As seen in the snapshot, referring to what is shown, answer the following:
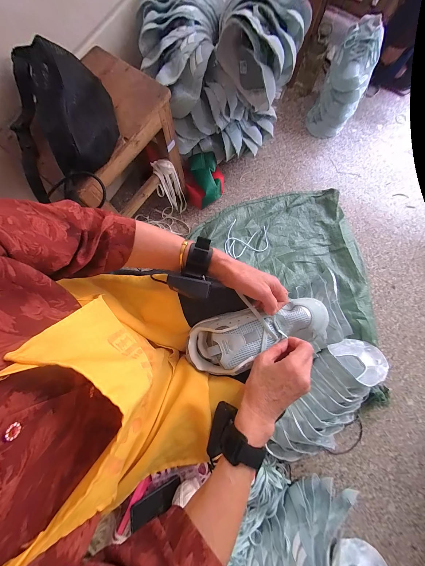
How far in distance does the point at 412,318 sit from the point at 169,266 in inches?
35.67

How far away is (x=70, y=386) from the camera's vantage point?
206 millimetres

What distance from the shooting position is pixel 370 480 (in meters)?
0.67

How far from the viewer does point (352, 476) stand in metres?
0.67

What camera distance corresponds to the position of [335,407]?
610mm

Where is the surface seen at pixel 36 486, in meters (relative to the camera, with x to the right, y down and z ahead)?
(-0.144, 0.166, 0.169)

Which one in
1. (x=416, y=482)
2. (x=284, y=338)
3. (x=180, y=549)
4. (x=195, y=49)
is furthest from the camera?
(x=416, y=482)

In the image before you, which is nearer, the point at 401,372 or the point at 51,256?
the point at 51,256

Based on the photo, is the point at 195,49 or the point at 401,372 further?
the point at 401,372

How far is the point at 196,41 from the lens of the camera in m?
0.55

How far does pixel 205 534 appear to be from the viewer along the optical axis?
0.23 meters

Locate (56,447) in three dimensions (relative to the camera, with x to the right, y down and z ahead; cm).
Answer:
(-14.2, 15.0, 18.9)

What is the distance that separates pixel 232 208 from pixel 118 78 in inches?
20.58

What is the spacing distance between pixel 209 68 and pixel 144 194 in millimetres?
379

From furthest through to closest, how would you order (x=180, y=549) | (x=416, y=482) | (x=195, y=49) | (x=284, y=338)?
(x=416, y=482) > (x=195, y=49) > (x=284, y=338) > (x=180, y=549)

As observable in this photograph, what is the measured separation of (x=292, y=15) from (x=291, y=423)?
3.338ft

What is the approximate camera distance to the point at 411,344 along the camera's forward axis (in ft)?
2.41

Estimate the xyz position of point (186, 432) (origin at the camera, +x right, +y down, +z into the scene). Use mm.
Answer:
(-43, 249, 345)

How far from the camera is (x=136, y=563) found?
0.23 metres

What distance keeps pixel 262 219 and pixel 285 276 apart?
25.4 cm

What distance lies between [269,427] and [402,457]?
748 millimetres

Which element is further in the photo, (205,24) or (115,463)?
(205,24)

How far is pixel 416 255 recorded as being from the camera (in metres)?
0.79
